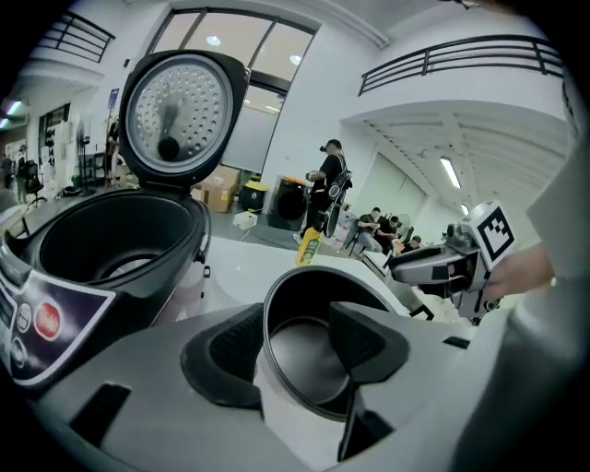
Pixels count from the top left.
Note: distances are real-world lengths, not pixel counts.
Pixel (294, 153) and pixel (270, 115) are 0.94 meters apart.
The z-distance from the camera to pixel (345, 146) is 2.64 meters.
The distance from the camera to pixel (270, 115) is 2.25 meters.
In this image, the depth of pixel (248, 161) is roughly 2.64 meters.
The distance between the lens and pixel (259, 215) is 2.61 meters.
